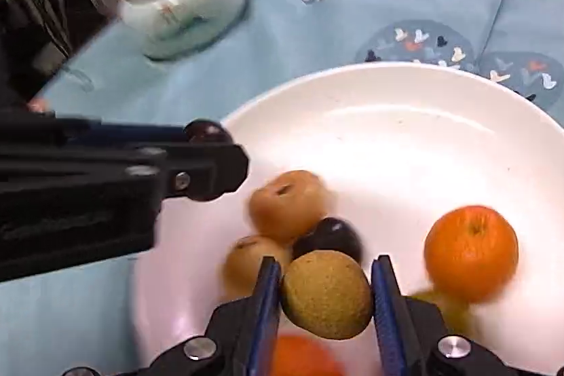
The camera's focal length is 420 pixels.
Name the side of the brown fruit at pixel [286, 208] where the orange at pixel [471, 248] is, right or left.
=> right
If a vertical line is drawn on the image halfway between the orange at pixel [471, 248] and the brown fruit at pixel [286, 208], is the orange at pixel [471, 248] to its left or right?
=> right
